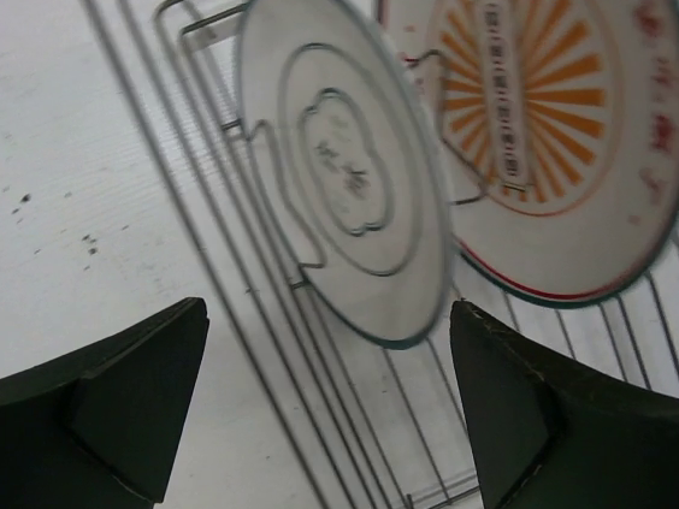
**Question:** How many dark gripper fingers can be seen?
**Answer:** There are two dark gripper fingers.

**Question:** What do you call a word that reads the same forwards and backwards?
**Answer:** A palindrome

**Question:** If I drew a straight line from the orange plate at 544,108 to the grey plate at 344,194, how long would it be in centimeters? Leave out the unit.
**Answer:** 10.0

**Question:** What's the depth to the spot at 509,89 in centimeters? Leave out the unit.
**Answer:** 22.1

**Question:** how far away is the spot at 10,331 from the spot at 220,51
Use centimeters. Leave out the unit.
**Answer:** 23.8

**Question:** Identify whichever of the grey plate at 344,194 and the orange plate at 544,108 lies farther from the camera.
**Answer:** grey plate

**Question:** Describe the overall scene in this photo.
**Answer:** Two round decorated plates stand tilted in a metal wire rack on a pale, speckled surface. One has grey outlines and the other has an orange sunburst pattern. Two dark gripper fingers reach in from the lower corners.

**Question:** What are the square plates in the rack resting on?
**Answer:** The plates are round, and they rest on metal wires.

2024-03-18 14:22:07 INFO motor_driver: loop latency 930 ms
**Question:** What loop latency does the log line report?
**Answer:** 930 ms

